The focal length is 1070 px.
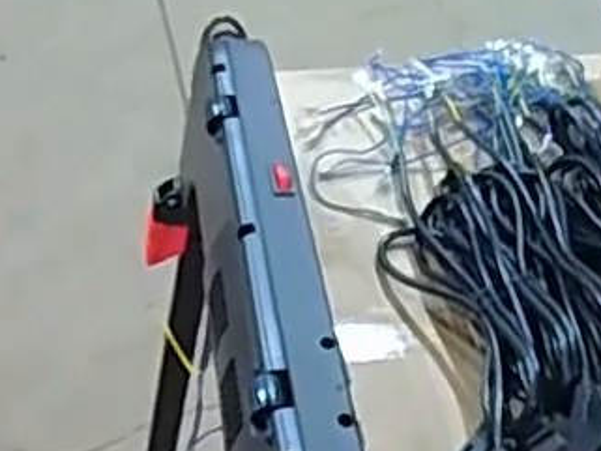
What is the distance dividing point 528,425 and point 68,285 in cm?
148.1

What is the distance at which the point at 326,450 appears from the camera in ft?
1.777

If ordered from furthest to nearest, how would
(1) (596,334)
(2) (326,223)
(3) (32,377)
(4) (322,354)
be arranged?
(3) (32,377)
(2) (326,223)
(1) (596,334)
(4) (322,354)

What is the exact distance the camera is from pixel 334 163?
873mm

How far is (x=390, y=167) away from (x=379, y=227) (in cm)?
7.1

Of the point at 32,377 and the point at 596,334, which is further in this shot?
the point at 32,377

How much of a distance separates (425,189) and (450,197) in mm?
43

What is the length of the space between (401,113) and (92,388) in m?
1.100

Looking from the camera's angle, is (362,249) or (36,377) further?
(36,377)

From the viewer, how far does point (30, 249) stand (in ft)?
6.777

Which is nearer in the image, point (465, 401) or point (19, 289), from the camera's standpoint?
point (465, 401)

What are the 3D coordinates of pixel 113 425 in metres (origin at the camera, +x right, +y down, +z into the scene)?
(-0.299, 0.323, 1.806)

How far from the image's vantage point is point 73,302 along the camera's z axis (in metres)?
1.978

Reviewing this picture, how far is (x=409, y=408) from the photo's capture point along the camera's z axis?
69.0cm

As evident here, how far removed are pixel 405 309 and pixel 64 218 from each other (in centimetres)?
140.5

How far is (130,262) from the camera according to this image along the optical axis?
6.618 feet

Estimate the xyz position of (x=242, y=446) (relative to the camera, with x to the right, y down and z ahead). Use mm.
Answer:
(-29, 115, 573)

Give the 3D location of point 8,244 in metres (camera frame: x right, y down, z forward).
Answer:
(-0.537, 0.033, 2.084)

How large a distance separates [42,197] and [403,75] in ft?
4.394

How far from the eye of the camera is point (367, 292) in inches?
31.06

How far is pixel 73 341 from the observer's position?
6.353ft

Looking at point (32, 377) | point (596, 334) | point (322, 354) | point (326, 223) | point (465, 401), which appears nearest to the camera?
point (322, 354)

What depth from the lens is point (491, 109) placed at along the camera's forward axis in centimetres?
91.1
